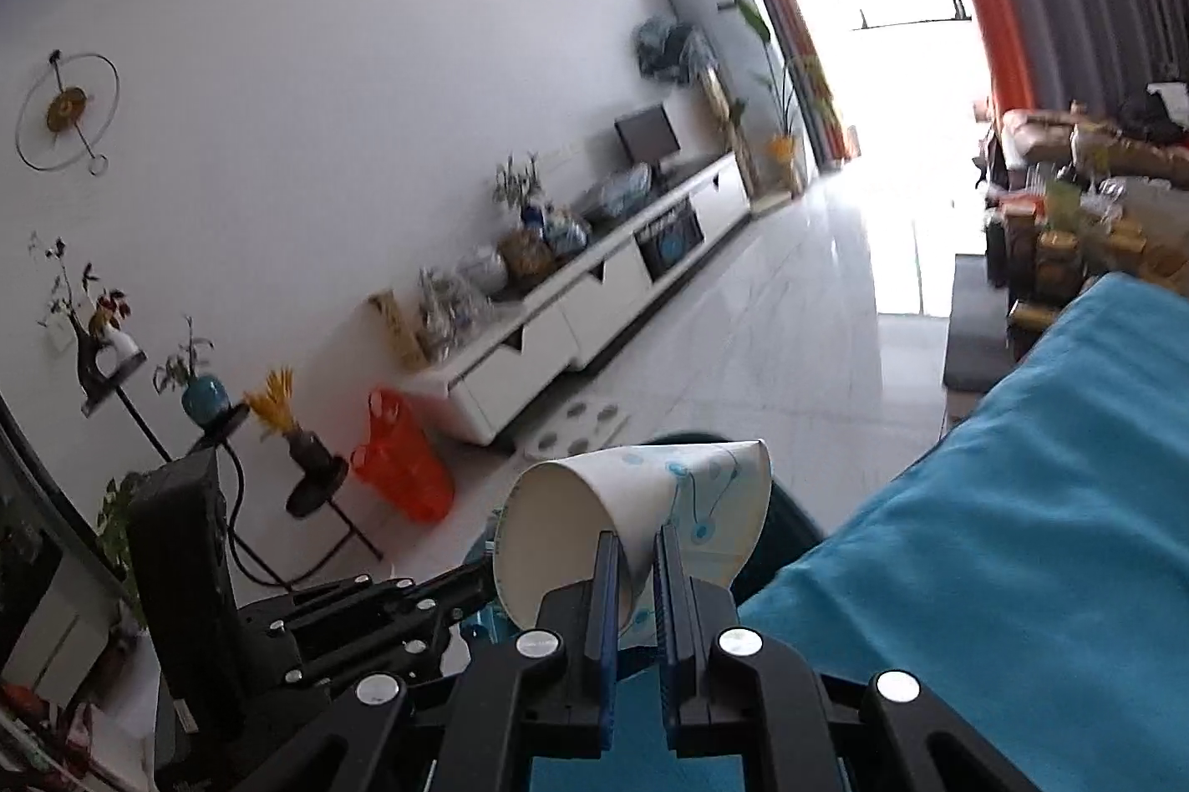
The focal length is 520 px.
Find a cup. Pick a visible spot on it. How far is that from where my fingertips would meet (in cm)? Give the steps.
Where the fingertips would meet: pixel (637, 562), depth ≈ 12.9 cm
Cup: pixel (637, 511), depth ≈ 12.6 cm
Ahead = object depth − fingertip depth = 12.6 − 12.9 = -0.3 cm
Right of the fingertips ≈ 0.0 cm
Down from the fingertips ≈ -1.4 cm
Straight-line distance = √(ahead² + right² + down²) = √((-0.3)² + 0.0² + (-1.4)²) = 1.4 cm
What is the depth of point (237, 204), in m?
1.150
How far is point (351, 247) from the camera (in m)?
1.468
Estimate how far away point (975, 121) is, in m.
2.454
